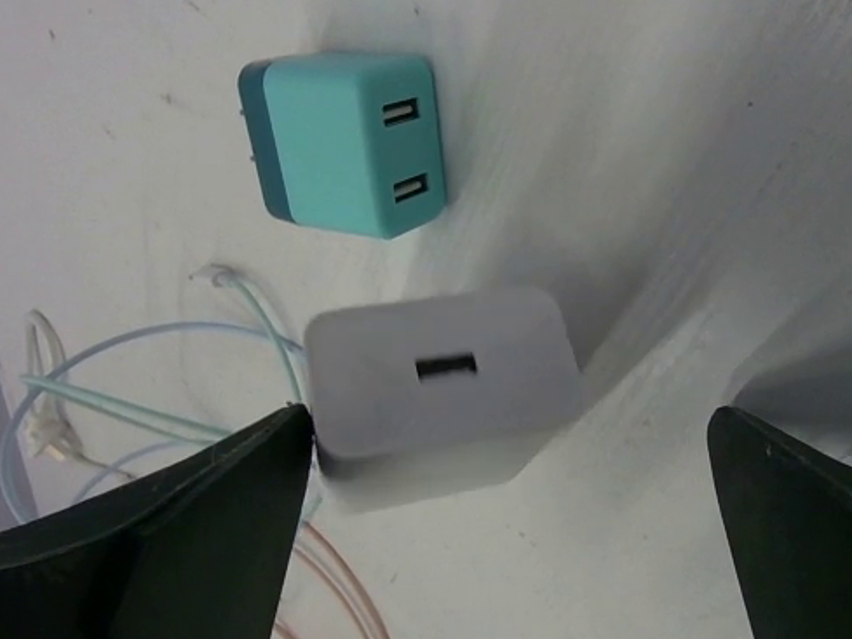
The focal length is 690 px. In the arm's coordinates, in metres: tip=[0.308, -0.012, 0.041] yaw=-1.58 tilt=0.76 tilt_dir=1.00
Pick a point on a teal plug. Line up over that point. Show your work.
Teal plug: at (342, 122)
Spot straight below the gripper: (511, 424)
Offset right in the image ≈ -0.053 m
Offset up in the image ≈ 0.057 m
Image right, in the arm's axes = (cos(yaw), sin(yaw)) = (cos(-1.58), sin(-1.58)) = (-0.009, -1.000)
Image up, in the arm's axes = (-sin(yaw), cos(yaw)) = (1.000, -0.009)
Move = offset right * image right + offset up * image up = -0.053 * (-0.009, -1.000) + 0.057 * (1.000, -0.009) = (0.057, 0.052) m
Goal = tip + move = (0.308, -0.012) + (0.057, 0.052) = (0.365, 0.040) m
Length of the move = sqrt(0.057^2 + 0.052^2) = 0.077 m
Lined up to begin with (within 0.02 m)? 0.077 >= 0.02, so no
